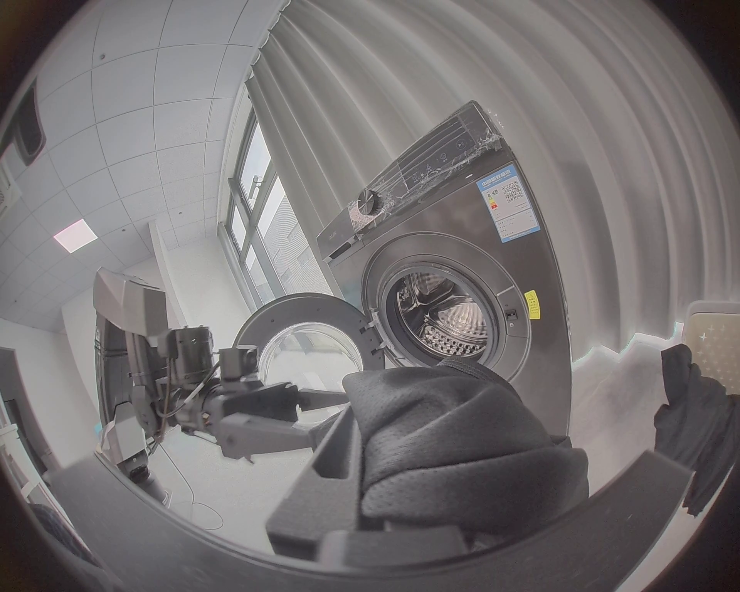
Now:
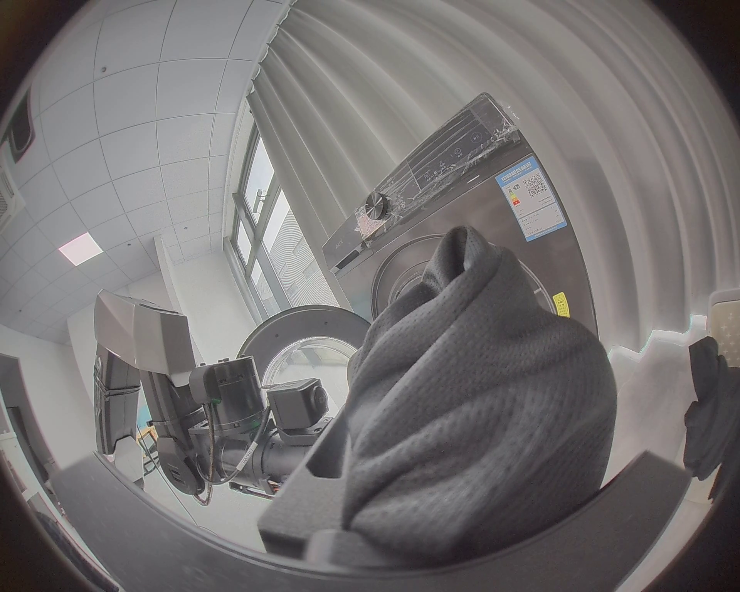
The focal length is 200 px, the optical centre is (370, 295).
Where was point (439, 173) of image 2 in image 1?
[425, 176]
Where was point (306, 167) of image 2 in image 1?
[303, 156]
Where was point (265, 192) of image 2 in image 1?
[261, 178]
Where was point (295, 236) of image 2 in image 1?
[290, 222]
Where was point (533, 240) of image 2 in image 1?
[508, 241]
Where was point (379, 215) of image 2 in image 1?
[370, 211]
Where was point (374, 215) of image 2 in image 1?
[365, 211]
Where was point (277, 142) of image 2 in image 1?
[275, 130]
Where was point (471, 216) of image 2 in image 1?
[455, 216]
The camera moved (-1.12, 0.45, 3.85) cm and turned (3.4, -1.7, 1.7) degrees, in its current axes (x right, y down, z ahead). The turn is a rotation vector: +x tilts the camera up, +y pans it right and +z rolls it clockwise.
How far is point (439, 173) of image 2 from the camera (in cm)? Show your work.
In image 1: (425, 176)
Lens distortion: too large to triangulate
Estimated depth ≈ 29.2 cm
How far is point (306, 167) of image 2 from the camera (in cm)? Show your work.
In image 1: (303, 156)
Lens distortion: too large to triangulate
Estimated depth ≈ 108.9 cm
